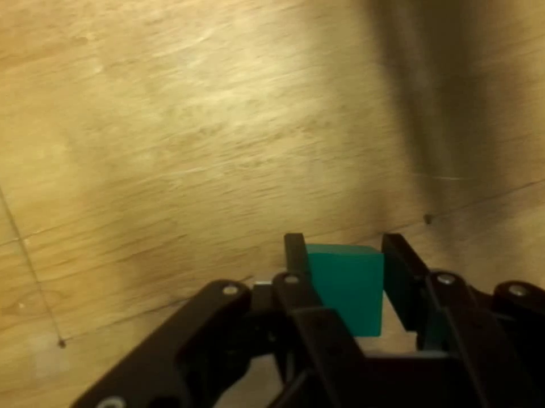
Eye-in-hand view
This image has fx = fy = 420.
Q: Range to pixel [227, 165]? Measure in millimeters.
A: 233 mm
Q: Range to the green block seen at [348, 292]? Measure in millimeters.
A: 160 mm
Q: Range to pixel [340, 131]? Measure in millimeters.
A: 236 mm
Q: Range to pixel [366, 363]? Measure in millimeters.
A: 85 mm
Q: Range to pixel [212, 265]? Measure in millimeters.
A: 237 mm
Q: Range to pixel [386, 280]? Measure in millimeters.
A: 161 mm
